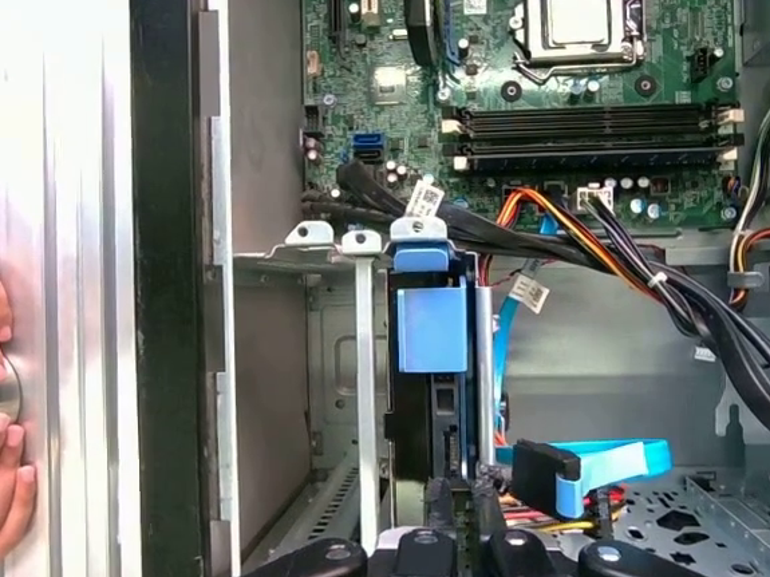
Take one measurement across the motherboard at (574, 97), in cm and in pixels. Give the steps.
True size ≈ 24.4 cm
Edge pixels: (304, 97), (737, 97)
Size in pixels = 737 − 304 = 433 px
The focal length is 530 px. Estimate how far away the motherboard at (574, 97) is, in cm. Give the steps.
Depth = focal length × true size ÷ size in pixels = 530 × 24.4 ÷ 433 = 29.9 cm
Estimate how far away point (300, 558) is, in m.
0.102
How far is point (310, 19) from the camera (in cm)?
30.7
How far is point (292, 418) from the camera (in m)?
0.279
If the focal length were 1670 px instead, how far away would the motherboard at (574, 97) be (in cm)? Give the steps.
Depth = focal length × true size ÷ size in pixels = 1670 × 24.4 ÷ 433 = 94.1 cm
